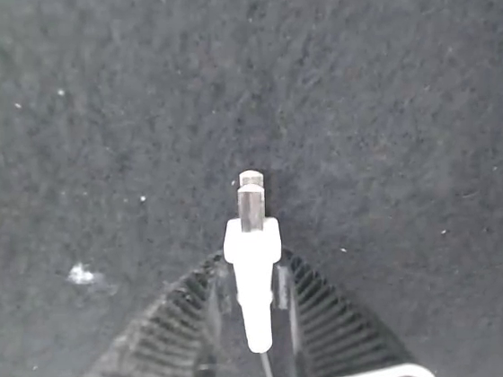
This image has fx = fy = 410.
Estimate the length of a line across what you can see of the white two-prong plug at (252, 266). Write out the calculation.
True span ≈ 5.5 cm
Opposite edges: (252, 170), (252, 351)
Apparent span = 351 - 170 = 181 px
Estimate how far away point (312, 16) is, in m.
0.102
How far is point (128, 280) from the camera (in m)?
0.120
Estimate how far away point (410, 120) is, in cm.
11.2
